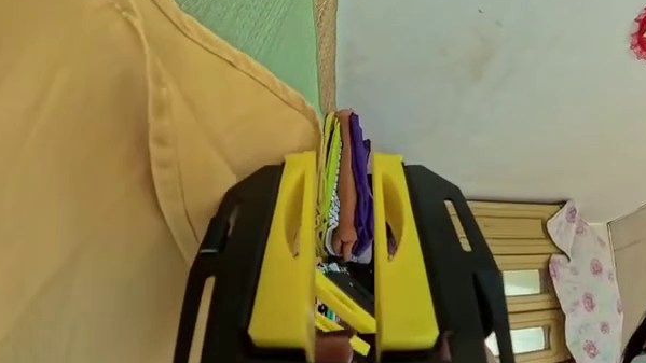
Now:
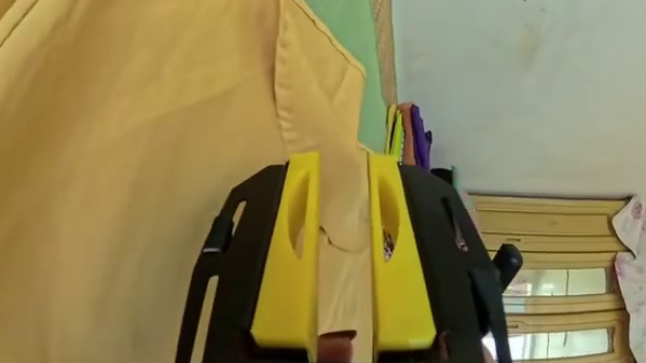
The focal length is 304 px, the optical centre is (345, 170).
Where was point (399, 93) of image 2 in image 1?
[338, 98]
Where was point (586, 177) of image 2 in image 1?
[522, 183]
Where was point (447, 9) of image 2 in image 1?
[396, 13]
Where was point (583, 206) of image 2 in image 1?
[518, 209]
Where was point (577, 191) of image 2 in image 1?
[513, 195]
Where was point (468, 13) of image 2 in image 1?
[419, 19]
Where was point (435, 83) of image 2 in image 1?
[376, 88]
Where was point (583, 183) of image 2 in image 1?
[520, 189]
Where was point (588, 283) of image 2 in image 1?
[522, 284]
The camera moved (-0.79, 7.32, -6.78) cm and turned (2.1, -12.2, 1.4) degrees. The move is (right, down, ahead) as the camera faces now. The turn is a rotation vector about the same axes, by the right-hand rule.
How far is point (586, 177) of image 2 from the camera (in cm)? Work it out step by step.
Match in image 1: (522, 183)
Lens distortion: too large to triangulate
Depth by eye ≈ 162.8 cm
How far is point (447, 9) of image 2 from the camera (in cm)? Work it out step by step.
Match in image 1: (396, 13)
Lens distortion: too large to triangulate
Depth by eye ≈ 89.8 cm
